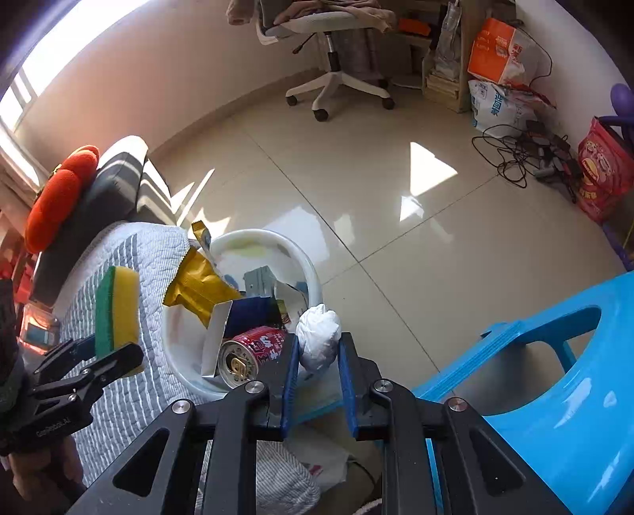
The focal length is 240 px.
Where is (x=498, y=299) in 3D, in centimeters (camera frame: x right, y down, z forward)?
(42.0, 4.9, 45.6)

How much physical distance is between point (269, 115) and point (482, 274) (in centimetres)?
121.7

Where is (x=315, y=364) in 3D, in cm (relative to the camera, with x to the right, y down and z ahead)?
(-0.1, 4.5, 12.2)

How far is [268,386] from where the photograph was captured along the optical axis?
0.08 metres

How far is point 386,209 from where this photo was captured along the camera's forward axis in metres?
0.63

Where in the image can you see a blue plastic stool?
[581,422]

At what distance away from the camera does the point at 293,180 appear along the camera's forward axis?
760 millimetres

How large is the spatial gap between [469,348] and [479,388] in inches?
3.65

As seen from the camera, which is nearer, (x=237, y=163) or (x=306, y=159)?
(x=306, y=159)

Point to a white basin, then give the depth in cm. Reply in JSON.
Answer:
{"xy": [309, 273], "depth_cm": 22.3}

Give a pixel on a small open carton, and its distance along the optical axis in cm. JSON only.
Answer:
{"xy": [216, 341], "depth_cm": 21.7}

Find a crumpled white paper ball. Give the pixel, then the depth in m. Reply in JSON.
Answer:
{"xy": [319, 337], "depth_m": 0.123}

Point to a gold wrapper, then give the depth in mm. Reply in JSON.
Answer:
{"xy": [198, 285], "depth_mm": 250}

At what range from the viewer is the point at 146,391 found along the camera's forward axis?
246 mm

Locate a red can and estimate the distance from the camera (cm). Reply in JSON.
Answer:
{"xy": [250, 355], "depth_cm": 19.5}

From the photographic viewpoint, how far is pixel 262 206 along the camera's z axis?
73.4cm

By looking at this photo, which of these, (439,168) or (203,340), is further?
(439,168)

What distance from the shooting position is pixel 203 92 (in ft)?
3.40

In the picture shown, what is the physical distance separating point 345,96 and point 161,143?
1153 mm

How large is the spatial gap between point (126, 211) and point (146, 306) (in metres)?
0.39

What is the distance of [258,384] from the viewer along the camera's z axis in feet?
0.25

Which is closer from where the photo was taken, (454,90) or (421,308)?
(421,308)

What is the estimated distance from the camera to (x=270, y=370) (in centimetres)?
9.0
